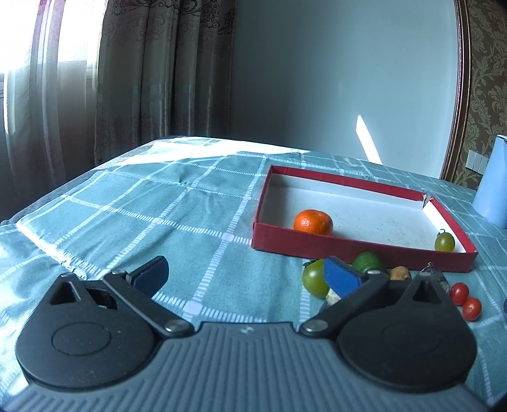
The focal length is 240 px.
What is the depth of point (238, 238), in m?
0.263
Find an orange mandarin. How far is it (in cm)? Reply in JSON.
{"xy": [313, 222], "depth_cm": 24.4}
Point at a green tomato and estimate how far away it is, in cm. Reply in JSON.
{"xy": [314, 279], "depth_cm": 18.4}
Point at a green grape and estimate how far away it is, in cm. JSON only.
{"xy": [444, 242], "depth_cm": 22.7}
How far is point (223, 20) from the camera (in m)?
1.058
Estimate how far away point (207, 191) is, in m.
0.362
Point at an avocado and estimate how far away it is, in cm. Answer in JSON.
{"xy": [366, 262], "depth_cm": 20.0}
